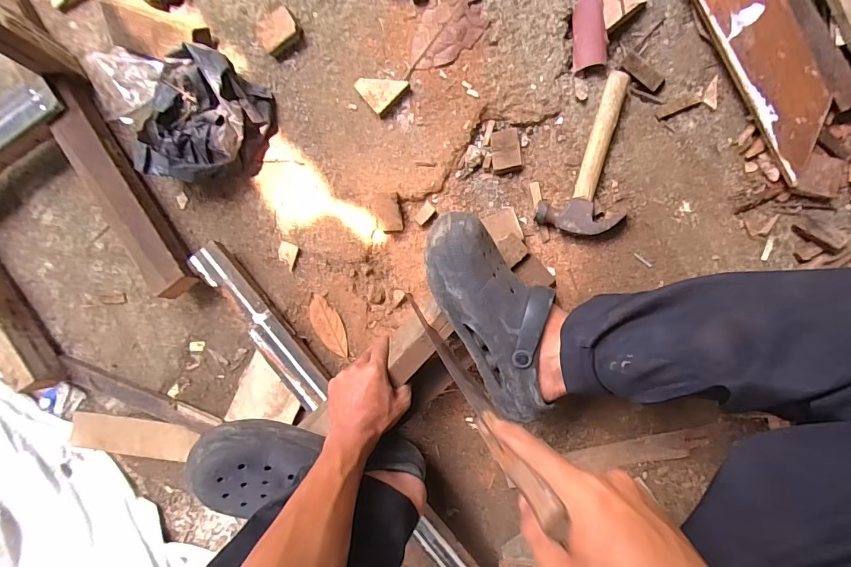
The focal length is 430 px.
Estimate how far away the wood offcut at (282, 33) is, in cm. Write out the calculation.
Opposite edges: (265, 14), (293, 52)
Real size: about 6.8 cm
Size in the image = sqrt((293 - 265)^2 + (52 - 14)^2) = 47 px
Distance = focal length * real size / size in the image = 430 * 6.8 / 47 = 62.2 cm
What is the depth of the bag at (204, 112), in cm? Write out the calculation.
Opposite edges: (136, 131), (275, 130)
Real size: about 20.0 cm
Size in the image = sqrt((275 - 136)^2 + (131 - 130)^2) = 139 px
Distance = focal length * real size / size in the image = 430 * 20.0 / 139 = 61.9 cm
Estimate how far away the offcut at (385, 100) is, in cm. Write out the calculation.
Opposite edges: (354, 87), (410, 87)
Real size: about 8.1 cm
Size in the image = 410 - 354 = 56 px
Distance = focal length * real size / size in the image = 430 * 8.1 / 56 = 62.2 cm
